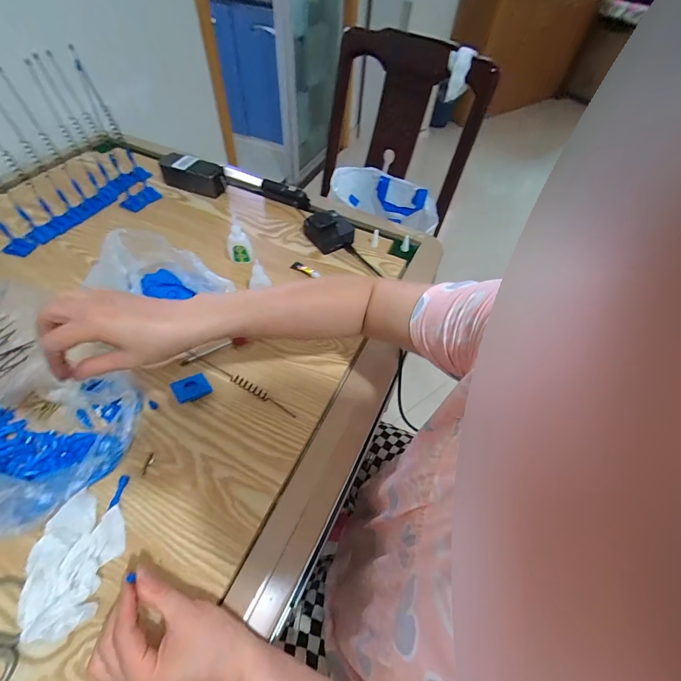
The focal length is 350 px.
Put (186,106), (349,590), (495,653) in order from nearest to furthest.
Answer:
1. (495,653)
2. (349,590)
3. (186,106)

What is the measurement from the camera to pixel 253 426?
444mm

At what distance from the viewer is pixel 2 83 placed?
52.4 cm

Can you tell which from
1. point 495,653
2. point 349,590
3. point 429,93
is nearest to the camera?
point 495,653

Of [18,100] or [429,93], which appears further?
[429,93]

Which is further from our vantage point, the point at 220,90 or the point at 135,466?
the point at 220,90

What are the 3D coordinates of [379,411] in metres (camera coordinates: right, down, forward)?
(0.054, 0.099, 0.484)

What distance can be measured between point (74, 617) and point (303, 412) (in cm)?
28.6

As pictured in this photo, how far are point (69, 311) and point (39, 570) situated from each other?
0.817ft

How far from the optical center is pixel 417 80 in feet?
2.978

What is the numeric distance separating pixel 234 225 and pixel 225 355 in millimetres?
225

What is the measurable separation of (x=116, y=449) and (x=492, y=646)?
413 millimetres

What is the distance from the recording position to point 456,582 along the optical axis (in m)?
0.275

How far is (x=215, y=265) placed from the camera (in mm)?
630

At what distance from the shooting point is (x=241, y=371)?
0.488 m

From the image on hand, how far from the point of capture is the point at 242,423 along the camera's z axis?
1.464 feet

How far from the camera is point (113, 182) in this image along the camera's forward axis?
2.372ft

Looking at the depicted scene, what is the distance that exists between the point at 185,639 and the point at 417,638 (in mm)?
179

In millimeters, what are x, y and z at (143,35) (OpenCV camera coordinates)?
(-606, -939, 1066)

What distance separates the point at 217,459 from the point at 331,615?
0.907ft

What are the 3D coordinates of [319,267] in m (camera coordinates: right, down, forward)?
(-0.039, -0.134, 0.633)

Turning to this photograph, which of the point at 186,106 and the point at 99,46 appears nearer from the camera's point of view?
the point at 99,46

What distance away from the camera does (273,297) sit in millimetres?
357
